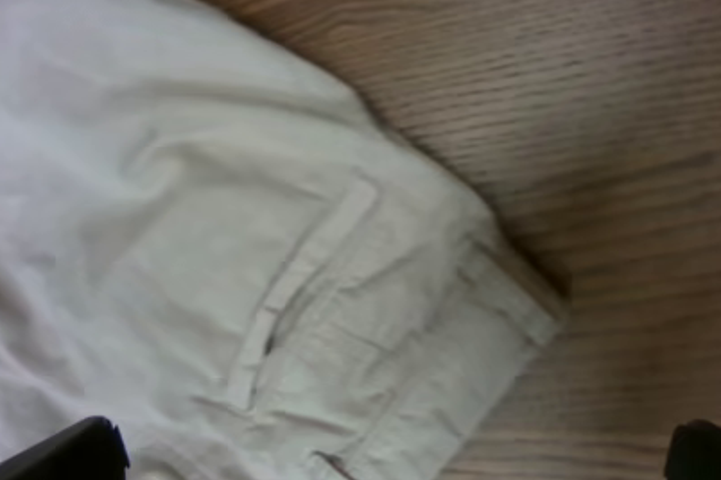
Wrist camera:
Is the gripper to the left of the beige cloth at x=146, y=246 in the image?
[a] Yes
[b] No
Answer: b
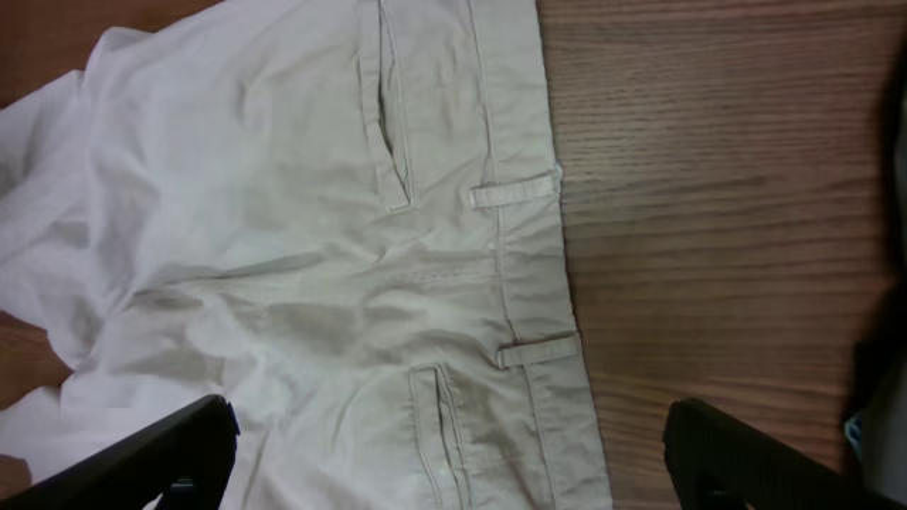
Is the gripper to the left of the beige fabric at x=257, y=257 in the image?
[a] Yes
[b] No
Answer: b
